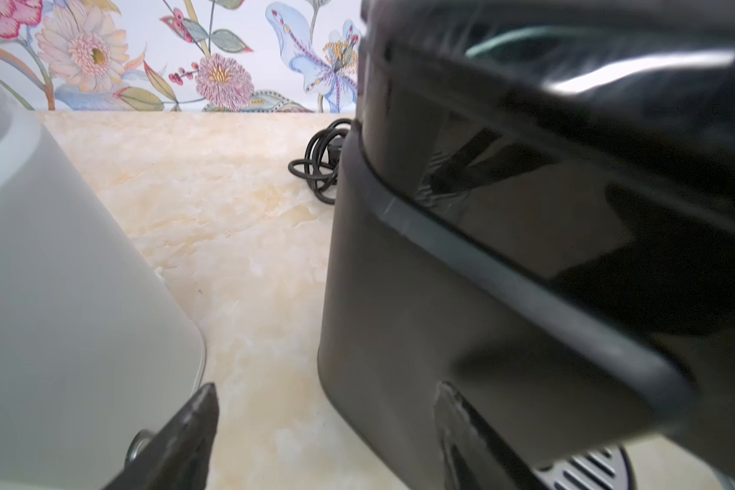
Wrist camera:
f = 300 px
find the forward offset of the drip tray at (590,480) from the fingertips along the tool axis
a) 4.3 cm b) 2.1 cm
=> a
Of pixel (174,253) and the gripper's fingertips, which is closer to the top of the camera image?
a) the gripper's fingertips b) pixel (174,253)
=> b
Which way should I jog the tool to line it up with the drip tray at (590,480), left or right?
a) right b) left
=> a
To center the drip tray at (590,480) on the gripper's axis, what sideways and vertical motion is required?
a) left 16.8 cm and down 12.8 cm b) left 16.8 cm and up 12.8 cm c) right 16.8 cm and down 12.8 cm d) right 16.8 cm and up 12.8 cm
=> c
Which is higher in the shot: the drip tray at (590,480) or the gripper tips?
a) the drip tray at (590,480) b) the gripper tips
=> b
